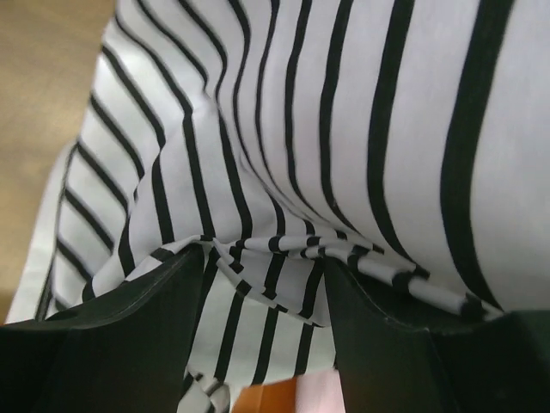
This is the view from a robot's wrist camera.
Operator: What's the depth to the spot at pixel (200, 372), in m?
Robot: ~0.164 m
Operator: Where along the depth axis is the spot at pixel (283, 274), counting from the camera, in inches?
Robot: ~6.1 in
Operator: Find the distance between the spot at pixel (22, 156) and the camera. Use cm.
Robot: ~17.7 cm
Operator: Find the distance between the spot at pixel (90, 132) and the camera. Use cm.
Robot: ~17.0 cm
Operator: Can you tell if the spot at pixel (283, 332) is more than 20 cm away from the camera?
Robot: no
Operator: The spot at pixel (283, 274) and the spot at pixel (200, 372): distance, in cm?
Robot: ~6.5 cm
